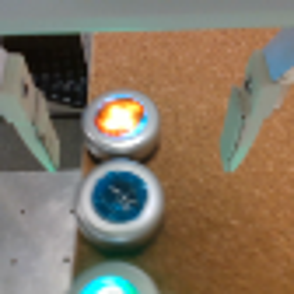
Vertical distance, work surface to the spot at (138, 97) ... 3.8 centimetres
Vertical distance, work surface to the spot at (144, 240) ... 2.4 centimetres
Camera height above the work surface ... 29.2 centimetres
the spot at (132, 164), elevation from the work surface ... 3.8 centimetres
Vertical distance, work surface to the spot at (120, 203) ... 4.4 centimetres
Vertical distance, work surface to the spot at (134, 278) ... 3.3 centimetres
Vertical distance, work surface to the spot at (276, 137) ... 0.0 centimetres
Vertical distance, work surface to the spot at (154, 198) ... 3.9 centimetres
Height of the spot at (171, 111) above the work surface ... 0.0 centimetres
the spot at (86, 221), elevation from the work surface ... 3.9 centimetres
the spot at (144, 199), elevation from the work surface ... 4.3 centimetres
